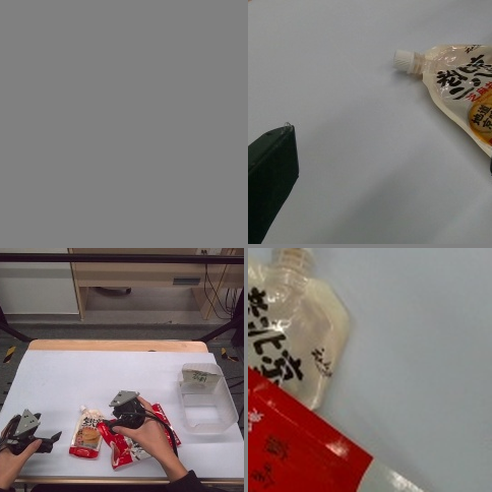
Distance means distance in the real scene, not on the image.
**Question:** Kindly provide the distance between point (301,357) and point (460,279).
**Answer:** About 10.7 centimeters.

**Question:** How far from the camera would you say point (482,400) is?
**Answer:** About 19.7 centimeters.

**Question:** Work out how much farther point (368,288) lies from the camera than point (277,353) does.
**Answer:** About 3.4 centimeters.

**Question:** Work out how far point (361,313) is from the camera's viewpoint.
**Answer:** About 20.6 centimeters.

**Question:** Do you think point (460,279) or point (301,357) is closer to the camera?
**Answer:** Point (301,357).

